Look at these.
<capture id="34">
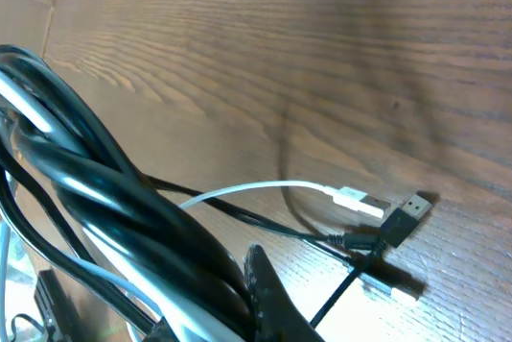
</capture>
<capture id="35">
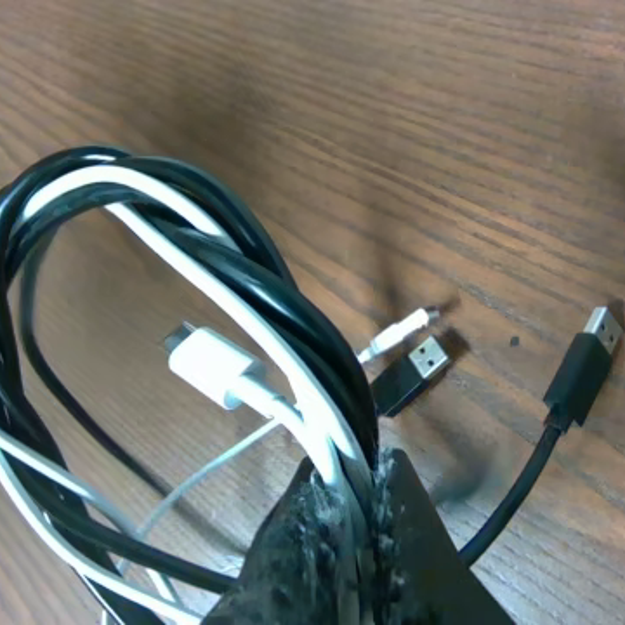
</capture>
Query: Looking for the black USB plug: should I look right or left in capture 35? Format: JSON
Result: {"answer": "right"}
